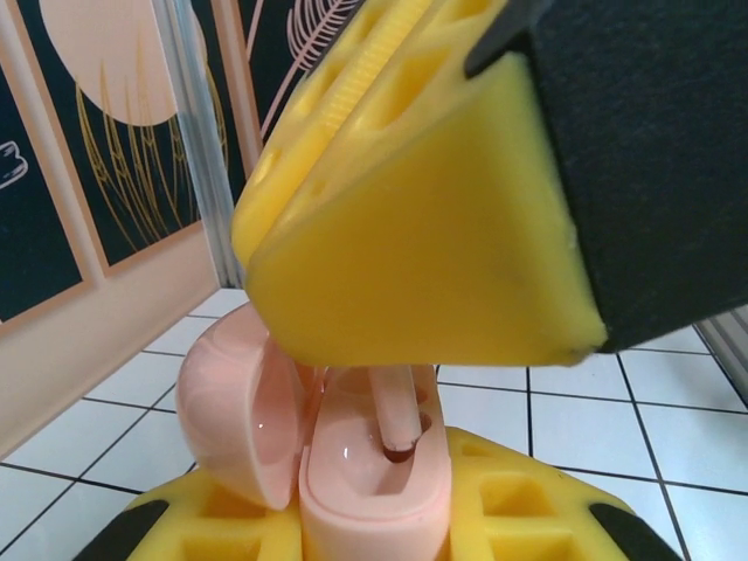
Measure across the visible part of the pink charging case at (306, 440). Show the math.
True size ≈ 3.8 cm
Edge pixels: (176, 396), (450, 490)
Apparent size = √((450 − 176)² + (490 − 396)²) = 290 px
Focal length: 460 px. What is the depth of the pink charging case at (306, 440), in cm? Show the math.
Distance = focal length × true size ÷ apparent size = 460 × 3.8 ÷ 290 = 6.0 cm
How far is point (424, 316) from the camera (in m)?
0.05
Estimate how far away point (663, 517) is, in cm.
34.3
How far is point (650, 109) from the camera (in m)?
0.04
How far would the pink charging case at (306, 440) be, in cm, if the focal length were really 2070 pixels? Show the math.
Distance = focal length × true size ÷ apparent size = 2070 × 3.8 ÷ 290 = 27.1 cm
